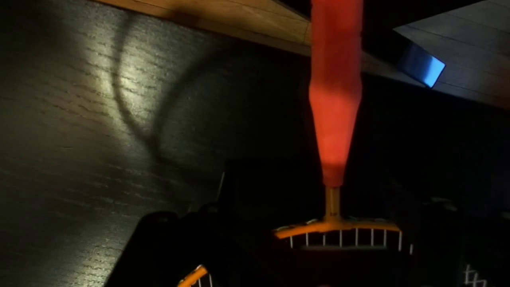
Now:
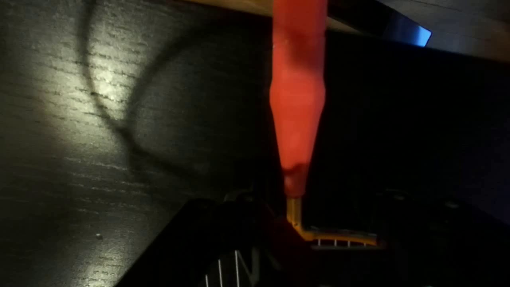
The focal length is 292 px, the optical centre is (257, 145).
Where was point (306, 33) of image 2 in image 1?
moved
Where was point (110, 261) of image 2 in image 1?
hidden
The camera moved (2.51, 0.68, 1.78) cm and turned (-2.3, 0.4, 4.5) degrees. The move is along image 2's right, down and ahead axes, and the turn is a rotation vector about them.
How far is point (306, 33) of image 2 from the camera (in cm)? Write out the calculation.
Match in image 1: it moved, so can't triangulate
Depth by eye: about 12.6 cm
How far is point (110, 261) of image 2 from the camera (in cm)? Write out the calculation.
Match in image 1: hidden, so can't triangulate
Depth by eye: about 17.6 cm
